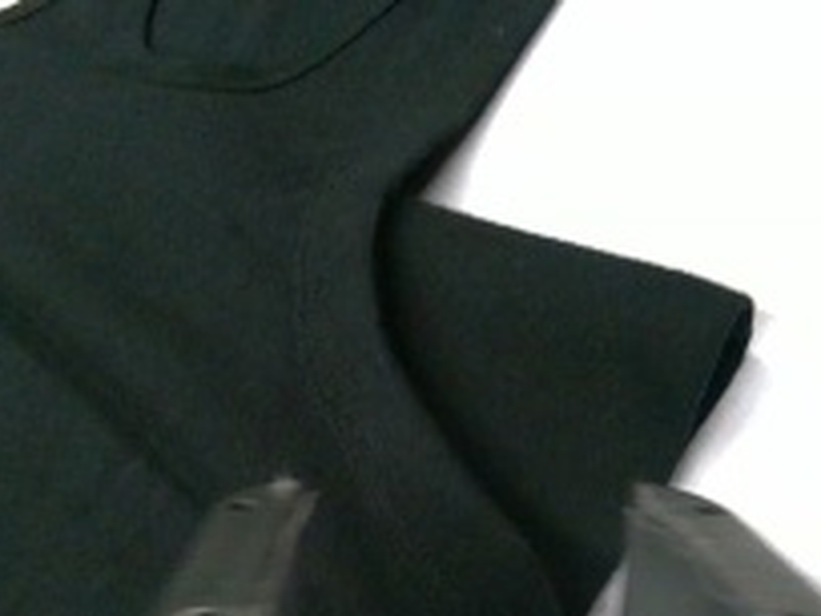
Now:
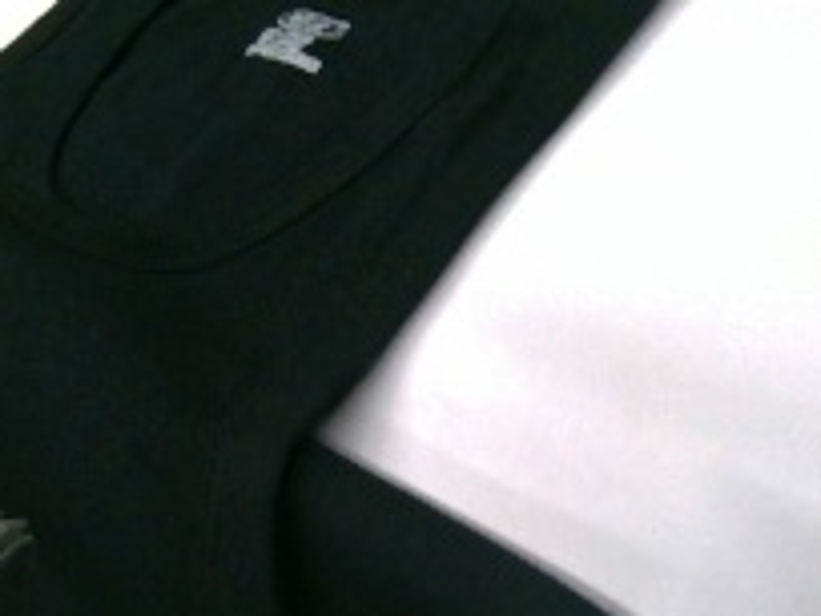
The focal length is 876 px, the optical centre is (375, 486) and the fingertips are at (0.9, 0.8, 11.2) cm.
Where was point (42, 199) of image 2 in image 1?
[139, 54]
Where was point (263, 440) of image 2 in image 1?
[358, 196]
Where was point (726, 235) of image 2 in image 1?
out of view
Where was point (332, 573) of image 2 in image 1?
[438, 312]
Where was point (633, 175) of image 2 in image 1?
out of view
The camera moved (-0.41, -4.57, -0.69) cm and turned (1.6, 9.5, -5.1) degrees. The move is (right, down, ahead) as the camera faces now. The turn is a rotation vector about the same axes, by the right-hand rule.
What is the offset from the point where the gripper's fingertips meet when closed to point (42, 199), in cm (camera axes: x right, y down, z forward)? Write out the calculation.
Match in image 1: (139, 54)
Lens distortion: small
Corrected for the turn = (139, 54) rotated by (-1.6, -9.5, 5.1) degrees = (20, 34)
Parallax in y = 34 - 199 = -165 px
Pixels from centre = 34 - 486 = -452 px
Depth = (focal length * move down - pixels from centre * move ahead) / parallax = (876 * (-4.57) - (-452) * (-0.69)) / (-165) = (-4003.32 - 311.88) / (-165) = -4315.2 / (-165) = 26.2 cm
Right of the camera = (x - centre x) * depth / focal length = (42 - 375) * 26.2 / 876 = -10.0 cm
Down from the camera = (y - centre y) * depth / focal length = (199 - 486) * 26.2 / 876 = -8.6 cm
From the fingertips = (right, down, depth) - fingertips = (-10.0, -8.6, 26.2) - (0.9, 0.8, 11.2) = (-10.9, -9.4, 15.0) cm
Between the fingers? no
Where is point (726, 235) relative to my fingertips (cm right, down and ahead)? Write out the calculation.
Match in image 1: out of view, so can't triangulate
Depth by eye ~ 19.1 cm
Right of the camera = (x - centre x) * depth / focal length = (726 - 375) * 19.1 / 876 = 7.7 cm
Down from the camera = (y - centre y) * depth / focal length = (235 - 486) * 19.1 / 876 = -5.5 cm
From the fingertips = (right, down, depth) - fingertips = (7.7, -5.5, 19.1) - (0.9, 0.8, 11.2) = (6.8, -6.3, 7.9) cm
Between the fingers? no
